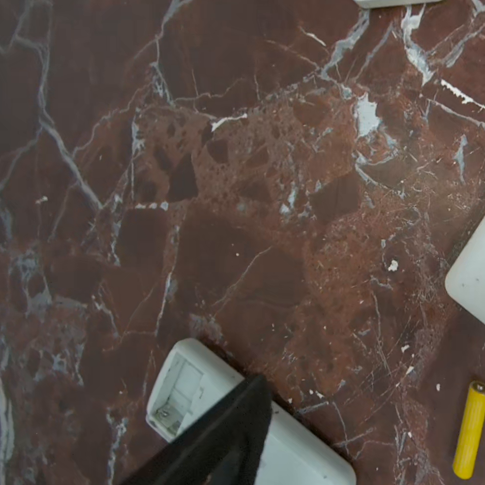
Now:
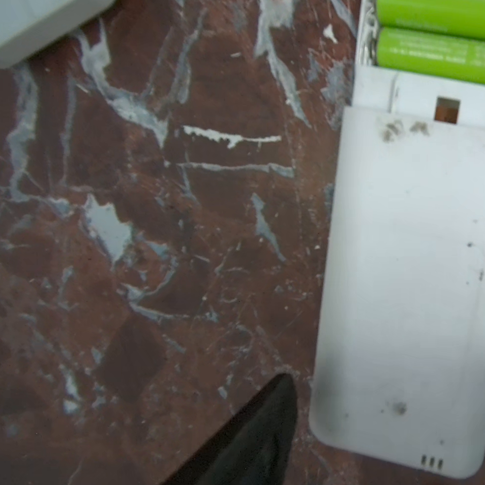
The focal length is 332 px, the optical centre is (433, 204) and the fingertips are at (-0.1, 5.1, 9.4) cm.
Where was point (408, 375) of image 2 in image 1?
out of view
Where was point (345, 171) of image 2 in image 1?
out of view
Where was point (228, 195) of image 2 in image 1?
[448, 128]
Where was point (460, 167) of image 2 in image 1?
out of view
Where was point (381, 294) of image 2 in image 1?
out of view
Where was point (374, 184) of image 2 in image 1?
out of view
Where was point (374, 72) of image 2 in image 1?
out of view
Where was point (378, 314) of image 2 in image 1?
out of view
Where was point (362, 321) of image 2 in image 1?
out of view
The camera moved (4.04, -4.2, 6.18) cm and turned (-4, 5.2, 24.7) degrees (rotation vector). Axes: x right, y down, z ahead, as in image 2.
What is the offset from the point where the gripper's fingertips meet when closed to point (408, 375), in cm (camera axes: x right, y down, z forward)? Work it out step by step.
Same point in image 1: out of view, so can't triangulate
Estimated depth ≈ 9.0 cm
Right of the camera ≈ -0.7 cm
Down from the camera ≈ 4.4 cm
Offset = (right, down, depth) − fingertips = (-0.7, 4.4, 9.0) − (-0.1, 5.1, 9.4) = (-0.6, -0.7, -0.4) cm
Would the fingertips close on that exact spot? yes
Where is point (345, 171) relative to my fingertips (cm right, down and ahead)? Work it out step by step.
Same point in image 1: out of view, so can't triangulate
Estimated depth ≈ 8.6 cm
Right of the camera = (x − centre x) × depth ÷ focal length = (345 − 433) × 8.6 ÷ 332 = -2.3 cm
Down from the camera = (y − centre y) × depth ÷ focal length = (171 − 204) × 8.6 ÷ 332 = -0.9 cm
Offset = (right, down, depth) − fingertips = (-2.3, -0.9, 8.6) − (-0.1, 5.1, 9.4) = (-2.2, -6.0, -0.8) cm
Would the fingertips close on that exact spot? no
